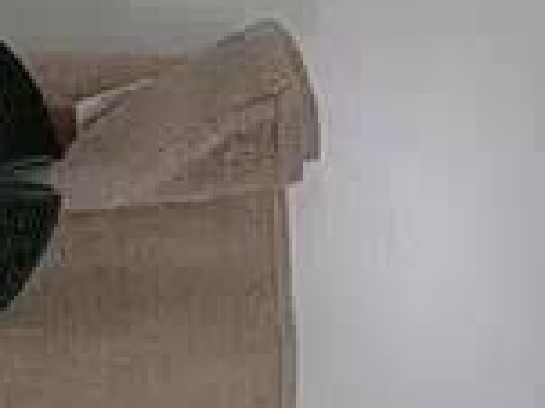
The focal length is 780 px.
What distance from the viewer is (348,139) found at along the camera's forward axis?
318mm

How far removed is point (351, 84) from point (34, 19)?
0.406 ft

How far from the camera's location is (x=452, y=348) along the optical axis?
0.406 meters

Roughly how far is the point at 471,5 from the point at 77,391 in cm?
21.9

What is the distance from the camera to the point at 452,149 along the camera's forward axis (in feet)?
1.136

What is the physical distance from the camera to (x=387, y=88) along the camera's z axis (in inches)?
12.47

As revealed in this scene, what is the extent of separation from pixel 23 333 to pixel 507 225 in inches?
9.07

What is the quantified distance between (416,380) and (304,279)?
0.341 feet

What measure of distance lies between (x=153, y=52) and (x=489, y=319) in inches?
9.40

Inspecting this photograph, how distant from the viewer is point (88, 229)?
28.2 cm

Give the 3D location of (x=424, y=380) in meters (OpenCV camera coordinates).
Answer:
(0.079, 0.092, 0.405)

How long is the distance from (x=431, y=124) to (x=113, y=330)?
15.6cm

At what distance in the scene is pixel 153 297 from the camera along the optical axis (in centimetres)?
30.3

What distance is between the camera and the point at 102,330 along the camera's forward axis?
0.298 metres

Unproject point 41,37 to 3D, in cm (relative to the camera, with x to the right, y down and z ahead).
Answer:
(-7.2, -5.2, 24.7)

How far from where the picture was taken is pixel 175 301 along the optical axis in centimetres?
30.8

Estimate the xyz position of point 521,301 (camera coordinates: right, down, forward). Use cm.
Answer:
(13.4, 5.2, 41.4)

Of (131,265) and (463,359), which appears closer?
(131,265)

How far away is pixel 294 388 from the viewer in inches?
13.74
